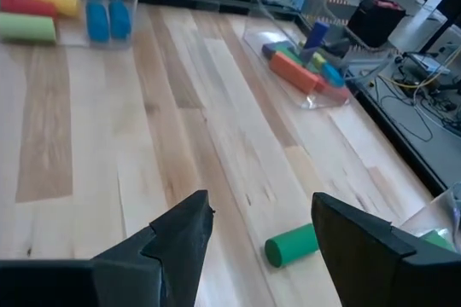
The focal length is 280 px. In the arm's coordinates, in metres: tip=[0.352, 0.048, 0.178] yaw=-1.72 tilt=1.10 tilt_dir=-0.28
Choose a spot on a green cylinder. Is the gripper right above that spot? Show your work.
Green cylinder: pixel (292, 243)
Going straight down, the gripper lands: below the picture
Error right in the picture ≈ 0.087 m
Error up in the picture ≈ 0.059 m
Picture right, in the arm's axes = (cos(yaw), sin(yaw)) = (cos(-1.72), sin(-1.72)) = (-0.149, -0.989)
Picture up, in the arm's axes = (-sin(yaw), cos(yaw)) = (0.989, -0.149)
Move = error right × picture right + error up × picture up = 0.087 × (-0.149, -0.989) + 0.059 × (0.989, -0.149) = (0.045, -0.095) m
Target = tip + move = (0.352, 0.048) + (0.045, -0.095) = (0.397, -0.047) m
Length of the move = √(0.045² + (-0.095)²) = 0.105 m
Lined up (within 0.02 m)? 0.105 ≥ 0.02, so no
